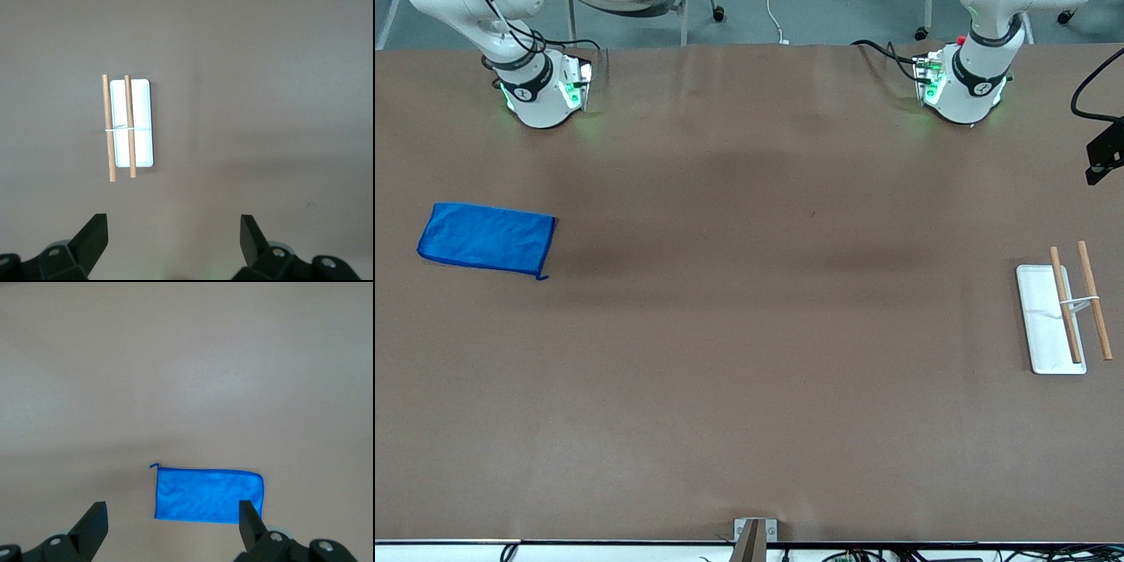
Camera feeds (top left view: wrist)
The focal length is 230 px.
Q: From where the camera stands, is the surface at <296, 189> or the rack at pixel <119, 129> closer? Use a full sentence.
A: Between the surface at <296, 189> and the rack at pixel <119, 129>, the one more in the foreground is the rack at pixel <119, 129>.
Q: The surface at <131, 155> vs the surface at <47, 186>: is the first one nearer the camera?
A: yep
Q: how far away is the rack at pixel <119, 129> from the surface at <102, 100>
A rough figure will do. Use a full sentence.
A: Measured point to point, the surface at <102, 100> and the rack at pixel <119, 129> are 16 centimetres apart.
